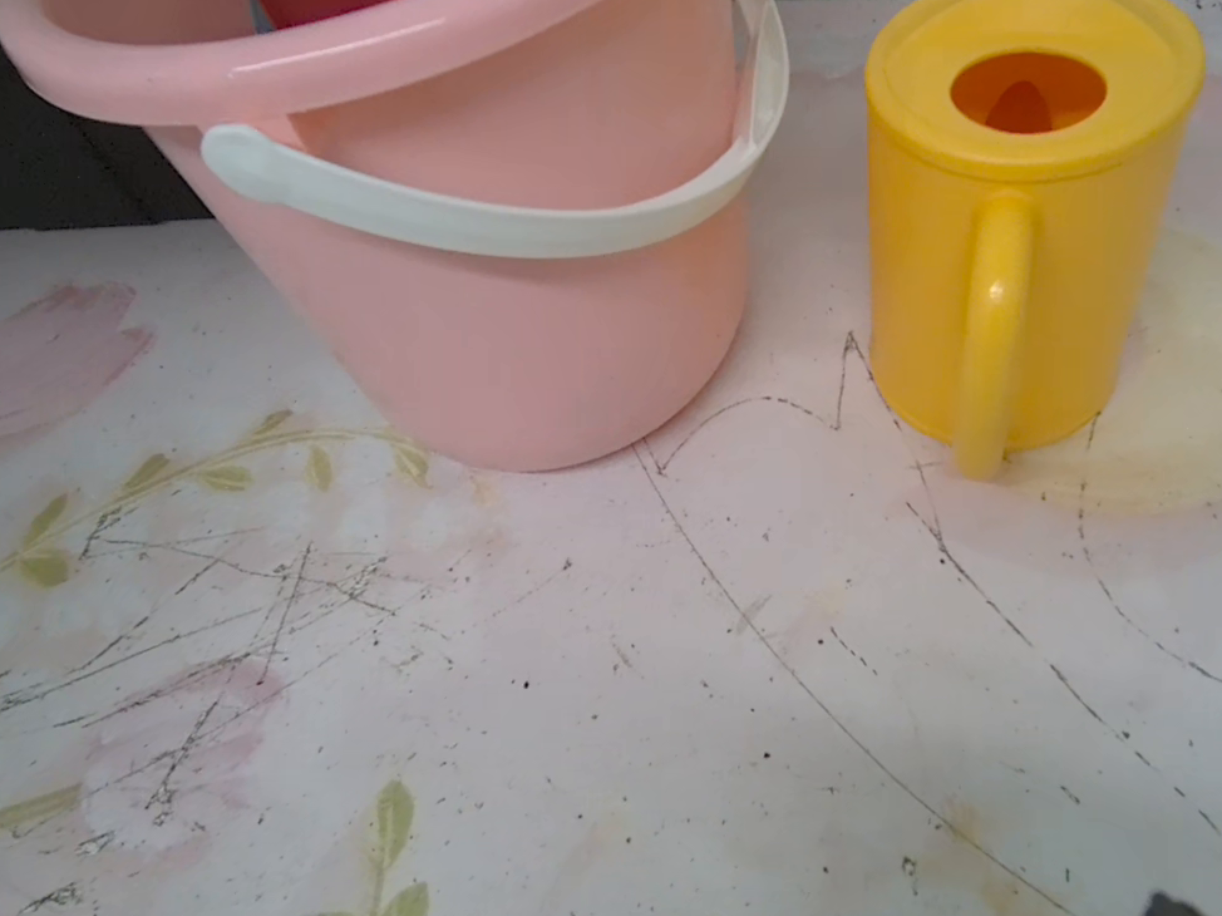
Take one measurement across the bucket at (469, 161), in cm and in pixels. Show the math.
Actual size ≈ 19.1 cm
Edge pixels: (64, 107), (781, 107)
Apparent size = 781 - 64 = 717 px
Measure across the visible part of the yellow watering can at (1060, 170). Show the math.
Actual size ≈ 8.8 cm
Edge pixels: (870, 116), (1164, 201)
Apparent size = √((1164 - 870)² + (201 - 116)²) = 306 px
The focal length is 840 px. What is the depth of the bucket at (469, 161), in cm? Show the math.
Distance = focal length · actual size / apparent size = 840 · 19.1 / 717 = 22.4 cm
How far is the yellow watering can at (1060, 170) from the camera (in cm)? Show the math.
Distance = focal length · actual size / apparent size = 840 · 8.8 / 306 = 24.2 cm
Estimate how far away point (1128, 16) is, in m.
0.243
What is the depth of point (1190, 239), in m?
0.360
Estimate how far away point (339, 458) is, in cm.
36.3
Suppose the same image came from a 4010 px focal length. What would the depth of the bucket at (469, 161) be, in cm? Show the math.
Distance = focal length · actual size / apparent size = 4010 · 19.1 / 717 = 106.8 cm
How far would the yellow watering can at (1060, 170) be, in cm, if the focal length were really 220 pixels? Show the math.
Distance = focal length · actual size / apparent size = 220 · 8.8 / 306 = 6.3 cm
